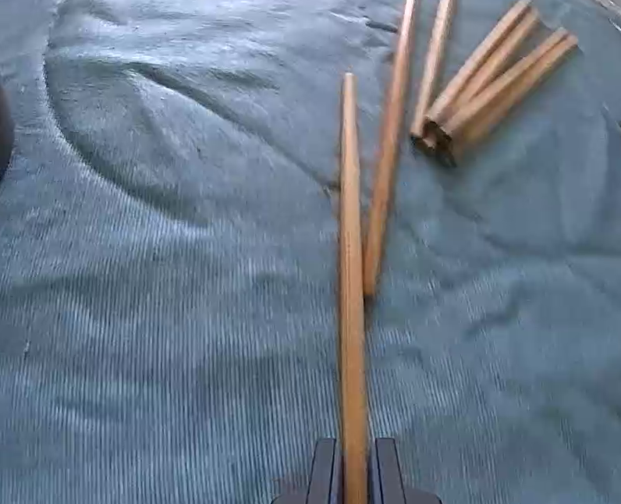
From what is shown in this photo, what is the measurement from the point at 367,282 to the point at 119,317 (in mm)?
78

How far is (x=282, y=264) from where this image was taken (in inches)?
6.07

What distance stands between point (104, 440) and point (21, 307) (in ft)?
0.162

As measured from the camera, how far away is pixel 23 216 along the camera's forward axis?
0.470 feet

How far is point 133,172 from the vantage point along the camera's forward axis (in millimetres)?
161

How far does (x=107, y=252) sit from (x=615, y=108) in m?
0.326

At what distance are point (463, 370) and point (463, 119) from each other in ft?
0.380

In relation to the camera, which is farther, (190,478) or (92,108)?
(92,108)

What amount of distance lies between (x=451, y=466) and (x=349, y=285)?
64 millimetres

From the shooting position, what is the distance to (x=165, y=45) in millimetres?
201

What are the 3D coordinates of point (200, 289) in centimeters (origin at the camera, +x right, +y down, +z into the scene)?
(-3.3, 1.1, 14.3)

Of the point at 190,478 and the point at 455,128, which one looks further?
the point at 455,128

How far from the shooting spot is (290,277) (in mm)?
152

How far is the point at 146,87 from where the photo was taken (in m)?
0.184

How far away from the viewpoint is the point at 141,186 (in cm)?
15.9

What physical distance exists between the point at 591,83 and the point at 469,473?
293 millimetres

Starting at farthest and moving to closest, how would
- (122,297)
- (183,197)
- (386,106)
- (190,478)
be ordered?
1. (386,106)
2. (183,197)
3. (122,297)
4. (190,478)

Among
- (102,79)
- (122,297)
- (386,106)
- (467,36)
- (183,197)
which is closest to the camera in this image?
(122,297)

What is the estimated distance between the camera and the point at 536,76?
256 mm

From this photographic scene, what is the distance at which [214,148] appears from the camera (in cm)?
17.4

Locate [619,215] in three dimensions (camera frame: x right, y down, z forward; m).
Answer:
(0.160, -0.025, 0.215)

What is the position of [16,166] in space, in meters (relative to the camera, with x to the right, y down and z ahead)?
(-0.109, -0.036, 0.153)

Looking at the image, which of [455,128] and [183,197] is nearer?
[183,197]
